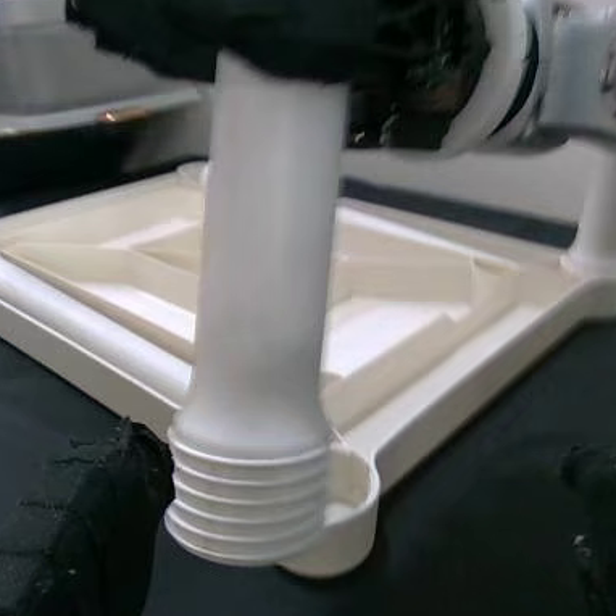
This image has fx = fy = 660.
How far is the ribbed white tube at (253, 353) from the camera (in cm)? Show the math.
Physical size ≈ 13.9 cm
Edge pixels: (244, 564), (267, 76)
Size in pixels = √((267 - 244)² + (564 - 76)²) = 489 px
Depth = focal length × physical size / size in pixels = 660 × 13.9 / 489 = 18.8 cm
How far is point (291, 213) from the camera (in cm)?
18.4
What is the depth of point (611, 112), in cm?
25.3
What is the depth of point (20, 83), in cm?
72.4
